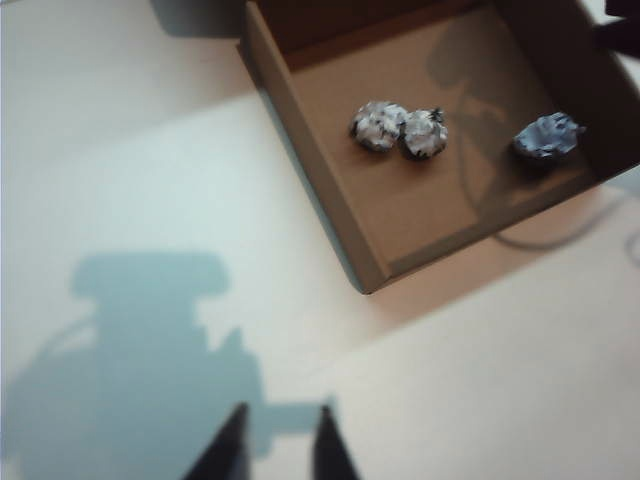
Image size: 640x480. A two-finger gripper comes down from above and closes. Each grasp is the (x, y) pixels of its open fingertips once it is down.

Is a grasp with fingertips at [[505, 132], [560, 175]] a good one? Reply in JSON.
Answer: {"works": true}

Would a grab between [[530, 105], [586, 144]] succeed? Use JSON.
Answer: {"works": false, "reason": "slips"}

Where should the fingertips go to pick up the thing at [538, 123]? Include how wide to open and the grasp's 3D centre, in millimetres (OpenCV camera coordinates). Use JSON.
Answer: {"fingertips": [[516, 123], [557, 177]], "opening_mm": 49, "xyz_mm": [151, -66, 332]}

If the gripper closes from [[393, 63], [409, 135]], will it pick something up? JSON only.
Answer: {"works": false, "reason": "finger_hits_object"}

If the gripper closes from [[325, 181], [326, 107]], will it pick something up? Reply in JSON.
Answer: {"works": false, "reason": "misses"}

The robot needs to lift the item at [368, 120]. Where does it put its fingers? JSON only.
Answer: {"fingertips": [[394, 99], [398, 172]]}

